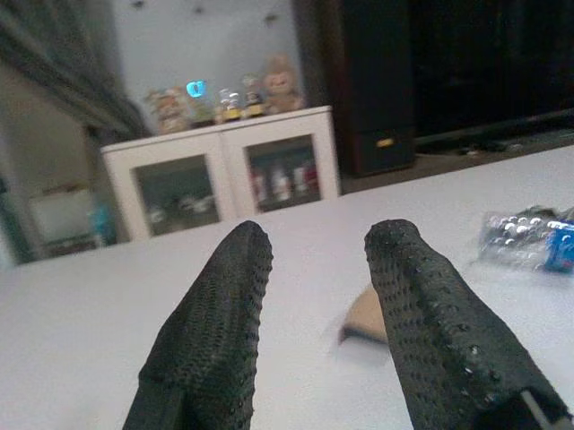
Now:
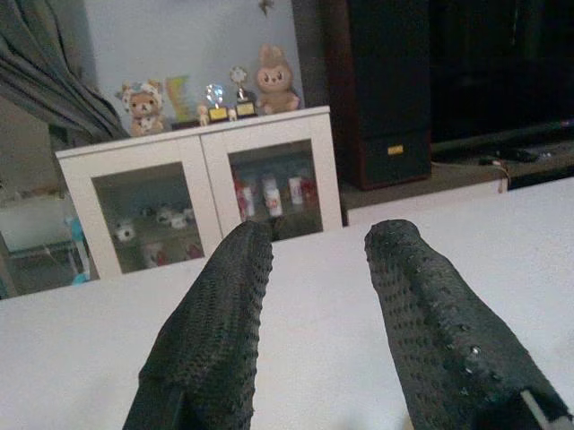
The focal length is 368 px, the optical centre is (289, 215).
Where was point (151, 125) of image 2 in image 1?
[172, 125]
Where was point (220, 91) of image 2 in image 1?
[232, 95]
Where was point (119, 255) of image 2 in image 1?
[151, 233]
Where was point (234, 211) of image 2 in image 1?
[248, 197]
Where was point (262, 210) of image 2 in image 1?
[272, 196]
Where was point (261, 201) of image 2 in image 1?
[271, 187]
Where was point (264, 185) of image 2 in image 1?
[273, 174]
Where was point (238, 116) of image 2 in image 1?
[248, 116]
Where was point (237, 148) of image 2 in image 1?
[250, 142]
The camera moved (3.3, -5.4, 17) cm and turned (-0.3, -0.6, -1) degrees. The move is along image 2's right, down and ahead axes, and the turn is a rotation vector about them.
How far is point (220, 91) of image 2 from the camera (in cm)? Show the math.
In image 1: (232, 95)
Lens distortion: small
Corrected for the turn = (232, 95) rotated by (0.3, 0.6, 1) degrees = (238, 92)
Disparity in x = 238 - 220 = 18 px
Pixels from centre = 238 - 289 = -51 px
Depth = (focal length * move right - pixels from centre * move ahead) / disparity = (368 * 3.3 - (-51) * 17) / 18 = (1214.4 - (-867)) / 18 = 2081.4 / 18 = 115.6 cm
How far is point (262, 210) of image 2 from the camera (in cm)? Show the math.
In image 1: (272, 196)
Lens distortion: small
Corrected for the turn = (272, 196) rotated by (0.3, 0.6, 1) degrees = (276, 194)
Disparity in y = 194 - 210 = -16 px
Pixels from centre = 194 - 215 = -21 px
Depth = (focal length * move down - pixels from centre * move ahead) / disparity = (368 * (-5.4) - (-21) * 17) / (-16) = (-1987.2 - (-357)) / (-16) = -1630.2 / (-16) = 101.9 cm
